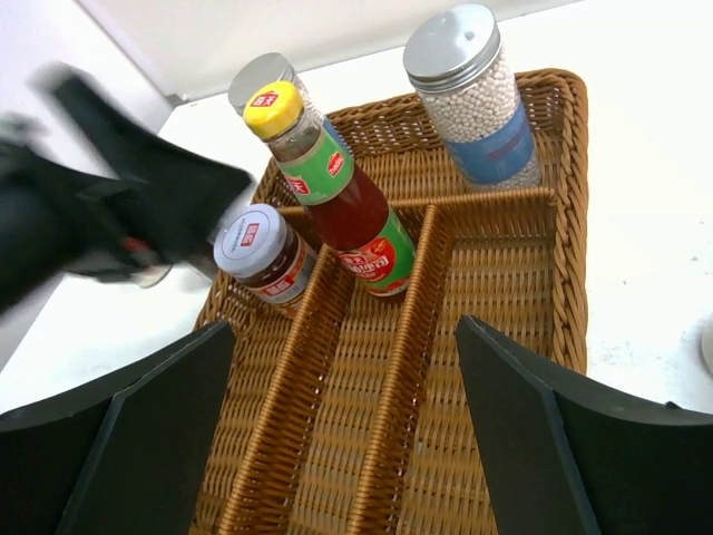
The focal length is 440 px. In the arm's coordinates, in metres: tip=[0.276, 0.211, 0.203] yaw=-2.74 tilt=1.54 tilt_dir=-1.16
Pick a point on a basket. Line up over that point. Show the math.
Basket: at (345, 435)
Where the gripper would land: (476, 455)
Error right in the picture ≈ -0.091 m
Error up in the picture ≈ 0.026 m
Picture right, in the arm's axes = (cos(yaw), sin(yaw)) = (cos(-2.74), sin(-2.74)) = (-0.920, -0.391)
Picture up, in the arm's axes = (-sin(yaw), cos(yaw)) = (0.391, -0.920)
Move = error right × picture right + error up × picture up = -0.091 × (-0.920, -0.391) + 0.026 × (0.391, -0.920) = (0.094, 0.012) m
Goal = tip + move = (0.276, 0.211) + (0.094, 0.012) = (0.370, 0.223) m
Length of the move = √(0.094² + 0.012²) = 0.095 m
Already lined up (within 0.02 m)? 0.095 ≥ 0.02, so no
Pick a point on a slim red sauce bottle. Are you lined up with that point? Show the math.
Slim red sauce bottle: at (354, 220)
Where the gripper would land: (476, 455)
Error right in the picture ≈ -0.028 m
Error up in the picture ≈ 0.121 m
Picture right, in the arm's axes = (cos(yaw), sin(yaw)) = (cos(-2.74), sin(-2.74)) = (-0.920, -0.391)
Picture up, in the arm's axes = (-sin(yaw), cos(yaw)) = (0.391, -0.920)
Move = error right × picture right + error up × picture up = -0.028 × (-0.920, -0.391) + 0.121 × (0.391, -0.920) = (0.073, -0.100) m
Goal = tip + move = (0.276, 0.211) + (0.073, -0.100) = (0.349, 0.111) m
Length of the move = √(0.073² + (-0.100)²) = 0.124 m
Lined up (within 0.02 m)? 0.124 ≥ 0.02, so no
